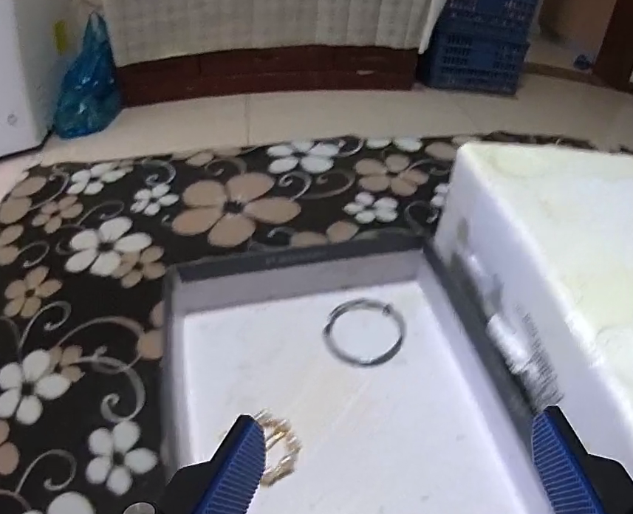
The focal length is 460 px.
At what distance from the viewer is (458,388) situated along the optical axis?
250 mm

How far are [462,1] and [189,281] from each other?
1680 mm

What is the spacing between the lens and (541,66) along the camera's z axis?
2.221m

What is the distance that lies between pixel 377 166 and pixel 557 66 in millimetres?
2512

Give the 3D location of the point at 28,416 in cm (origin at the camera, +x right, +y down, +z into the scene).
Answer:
(-18.7, 9.1, 23.3)

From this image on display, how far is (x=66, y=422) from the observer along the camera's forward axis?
0.233m

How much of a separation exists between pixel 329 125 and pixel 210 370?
1287 mm

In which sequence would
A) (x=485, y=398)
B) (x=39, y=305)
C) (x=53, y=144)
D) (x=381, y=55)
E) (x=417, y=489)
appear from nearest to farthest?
(x=417, y=489) < (x=485, y=398) < (x=39, y=305) < (x=53, y=144) < (x=381, y=55)

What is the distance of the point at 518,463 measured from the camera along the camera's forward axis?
0.200 metres

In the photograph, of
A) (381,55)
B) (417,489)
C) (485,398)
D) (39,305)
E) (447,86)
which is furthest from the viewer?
(447,86)

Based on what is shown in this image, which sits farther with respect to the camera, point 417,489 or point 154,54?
point 154,54

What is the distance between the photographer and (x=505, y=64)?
5.551 ft

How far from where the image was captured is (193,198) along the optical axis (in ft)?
1.277

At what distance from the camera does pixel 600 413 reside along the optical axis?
149 millimetres

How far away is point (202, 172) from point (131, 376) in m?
0.221

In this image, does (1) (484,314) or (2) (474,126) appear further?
(2) (474,126)

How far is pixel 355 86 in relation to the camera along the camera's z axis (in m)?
1.656

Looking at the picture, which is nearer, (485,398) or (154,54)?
(485,398)

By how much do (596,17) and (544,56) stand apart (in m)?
0.526

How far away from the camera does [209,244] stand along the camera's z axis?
34.6 centimetres

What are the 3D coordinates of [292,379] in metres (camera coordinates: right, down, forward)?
(-0.015, 0.070, 0.254)

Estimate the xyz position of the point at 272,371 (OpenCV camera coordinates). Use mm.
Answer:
(-26, 66, 259)

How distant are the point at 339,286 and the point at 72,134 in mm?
1517
